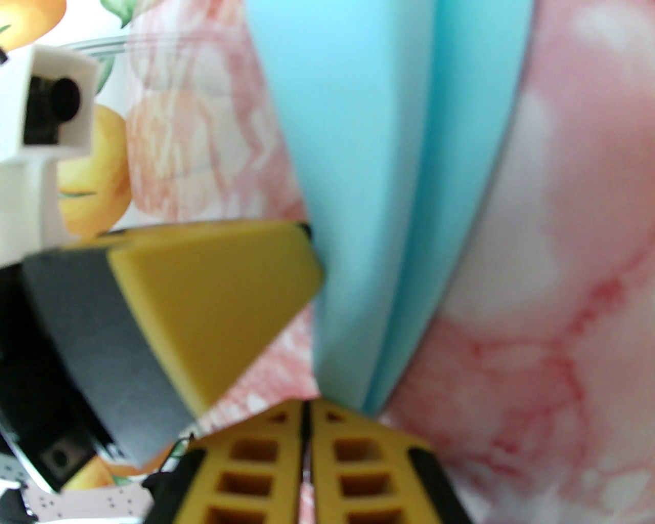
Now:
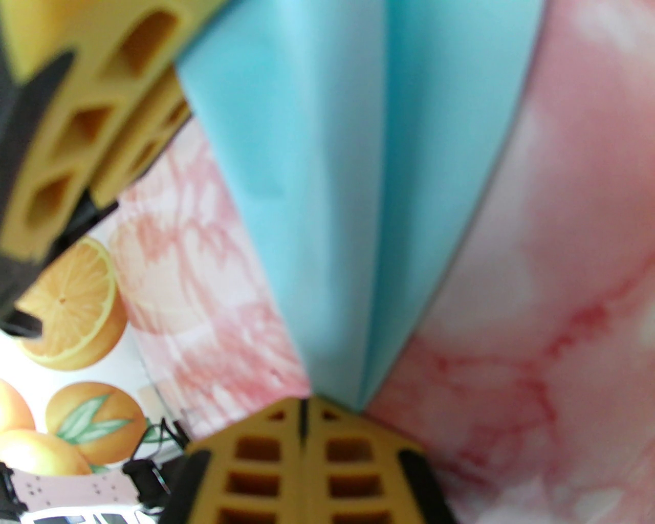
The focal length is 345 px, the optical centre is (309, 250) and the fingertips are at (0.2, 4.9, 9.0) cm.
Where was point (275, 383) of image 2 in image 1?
[312, 385]
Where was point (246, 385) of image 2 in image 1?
[283, 391]
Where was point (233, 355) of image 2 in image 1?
[272, 362]
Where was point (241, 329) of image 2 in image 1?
[283, 334]
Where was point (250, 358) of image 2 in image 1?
[290, 364]
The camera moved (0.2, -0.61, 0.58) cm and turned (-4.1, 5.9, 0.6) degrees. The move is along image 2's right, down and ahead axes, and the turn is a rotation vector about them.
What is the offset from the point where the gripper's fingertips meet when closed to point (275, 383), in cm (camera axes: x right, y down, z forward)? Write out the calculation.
Same point in image 1: (312, 385)
Lens distortion: small
Corrected for the turn = (312, 385) rotated by (4.1, -5.9, -0.6) degrees = (278, 358)
Disparity in y = 358 - 383 = -25 px
Pixels from centre = 358 - 250 = 108 px
Depth = (focal length × move down - pixels from centre × move ahead) / disparity = (345 × (-0.61) - 108 × 0.58) / (-25) = (-210.45 - 62.64) / (-25) = -273.09 / (-25) = 10.9 cm
Right of the camera ≈ -1.2 cm
Down from the camera ≈ 4.5 cm
Offset = (right, down, depth) - fingertips = (-1.2, 4.5, 10.9) - (0.2, 4.9, 9.0) = (-1.4, -0.4, 1.9) cm
Between the fingers? no
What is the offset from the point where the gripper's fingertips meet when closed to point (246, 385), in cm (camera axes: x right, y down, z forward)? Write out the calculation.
Same point in image 1: (283, 391)
Lens distortion: small
Corrected for the turn = (283, 391) rotated by (4.1, -5.9, -0.6) degrees = (249, 365)
Disparity in y = 365 - 385 = -20 px
Pixels from centre = 365 - 250 = 115 px
Depth = (focal length × move down - pixels from centre × move ahead) / disparity = (345 × (-0.61) - 115 × 0.58) / (-20) = (-210.45 - 66.7) / (-20) = -277.15 / (-20) = 13.9 cm
Right of the camera ≈ -2.7 cm
Down from the camera ≈ 5.8 cm
Offset = (right, down, depth) - fingertips = (-2.7, 5.8, 13.9) - (0.2, 4.9, 9.0) = (-2.9, 0.9, 4.9) cm
Between the fingers? no
